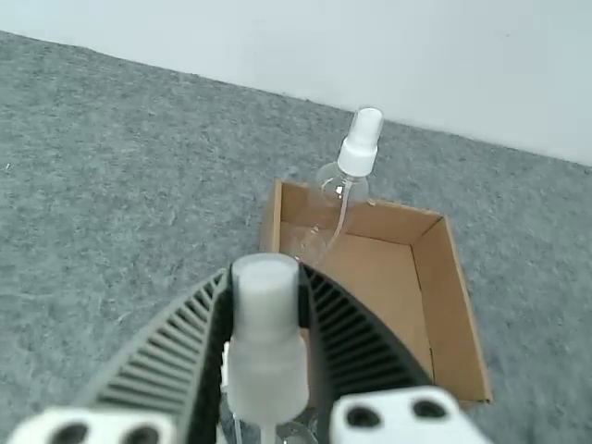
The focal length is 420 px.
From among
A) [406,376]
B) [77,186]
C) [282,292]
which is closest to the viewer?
[406,376]

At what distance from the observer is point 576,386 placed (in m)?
0.412

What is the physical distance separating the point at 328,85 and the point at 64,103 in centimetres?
32.2

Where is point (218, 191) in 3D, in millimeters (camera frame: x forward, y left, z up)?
(415, 77, 35)

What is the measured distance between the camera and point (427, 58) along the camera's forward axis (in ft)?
1.779

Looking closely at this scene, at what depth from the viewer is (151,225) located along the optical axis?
37.3 cm

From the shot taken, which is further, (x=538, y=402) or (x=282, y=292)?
(x=538, y=402)

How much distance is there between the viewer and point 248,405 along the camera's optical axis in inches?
5.39

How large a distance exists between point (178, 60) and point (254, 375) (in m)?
0.496

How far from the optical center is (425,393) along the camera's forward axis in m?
0.078

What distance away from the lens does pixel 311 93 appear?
0.578m

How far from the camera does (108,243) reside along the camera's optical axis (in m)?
0.353

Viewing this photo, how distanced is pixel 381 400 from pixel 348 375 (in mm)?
11

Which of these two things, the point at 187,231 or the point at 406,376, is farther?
the point at 187,231

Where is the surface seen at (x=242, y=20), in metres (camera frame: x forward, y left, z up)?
(0.495, 0.063, 0.243)

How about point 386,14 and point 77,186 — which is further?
point 386,14

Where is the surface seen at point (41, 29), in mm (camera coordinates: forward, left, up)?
(494, 302, 233)

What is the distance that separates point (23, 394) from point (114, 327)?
0.226 ft

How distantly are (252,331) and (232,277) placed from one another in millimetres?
17

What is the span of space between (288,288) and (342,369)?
0.041 meters

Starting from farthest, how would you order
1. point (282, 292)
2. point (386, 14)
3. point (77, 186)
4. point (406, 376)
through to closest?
1. point (386, 14)
2. point (77, 186)
3. point (282, 292)
4. point (406, 376)

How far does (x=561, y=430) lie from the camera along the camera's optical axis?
0.385 m

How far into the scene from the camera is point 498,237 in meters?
0.501
